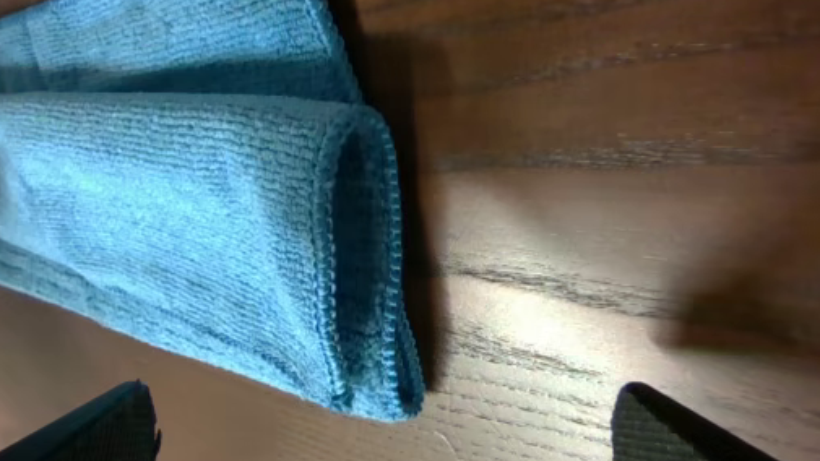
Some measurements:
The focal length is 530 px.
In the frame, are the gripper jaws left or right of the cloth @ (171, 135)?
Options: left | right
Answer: right
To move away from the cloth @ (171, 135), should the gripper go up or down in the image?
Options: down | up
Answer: down
